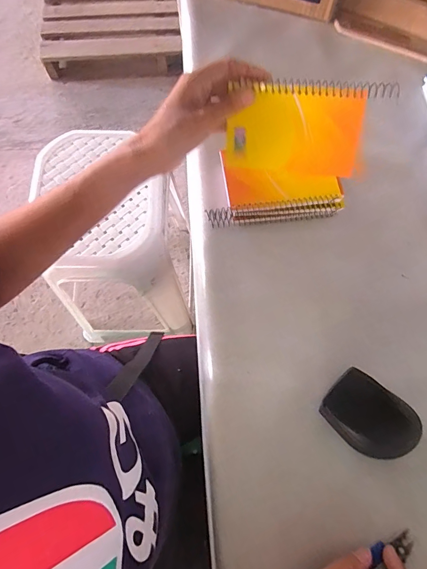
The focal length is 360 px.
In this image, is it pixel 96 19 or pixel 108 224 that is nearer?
pixel 108 224

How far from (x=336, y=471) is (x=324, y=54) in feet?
1.782

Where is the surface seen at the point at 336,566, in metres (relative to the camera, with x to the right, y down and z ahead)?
(0.106, 0.242, 0.314)

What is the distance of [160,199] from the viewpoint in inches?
28.91

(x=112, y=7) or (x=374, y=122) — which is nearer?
(x=374, y=122)

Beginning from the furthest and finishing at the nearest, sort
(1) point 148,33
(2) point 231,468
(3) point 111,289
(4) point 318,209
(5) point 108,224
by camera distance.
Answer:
(1) point 148,33 → (3) point 111,289 → (5) point 108,224 → (4) point 318,209 → (2) point 231,468

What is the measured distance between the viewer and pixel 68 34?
136.5 cm

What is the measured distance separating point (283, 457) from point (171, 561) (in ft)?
0.804

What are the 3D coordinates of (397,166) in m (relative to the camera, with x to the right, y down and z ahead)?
(0.246, -0.157, 0.473)

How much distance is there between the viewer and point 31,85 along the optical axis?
1.404m

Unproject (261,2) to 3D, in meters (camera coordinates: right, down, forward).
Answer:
(0.071, -0.418, 0.520)

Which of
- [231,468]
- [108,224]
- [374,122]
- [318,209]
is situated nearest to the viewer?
[231,468]

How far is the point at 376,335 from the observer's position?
1.298 feet

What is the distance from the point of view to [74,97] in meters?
1.427

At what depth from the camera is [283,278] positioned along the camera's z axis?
420mm

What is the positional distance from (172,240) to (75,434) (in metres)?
1.053

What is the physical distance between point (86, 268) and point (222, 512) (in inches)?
19.28

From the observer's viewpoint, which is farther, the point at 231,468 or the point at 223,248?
the point at 223,248

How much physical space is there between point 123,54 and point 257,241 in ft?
4.386

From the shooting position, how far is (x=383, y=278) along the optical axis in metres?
0.418

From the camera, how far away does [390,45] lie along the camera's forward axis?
50.9cm

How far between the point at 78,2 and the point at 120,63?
283mm

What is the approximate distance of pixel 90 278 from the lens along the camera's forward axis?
712mm
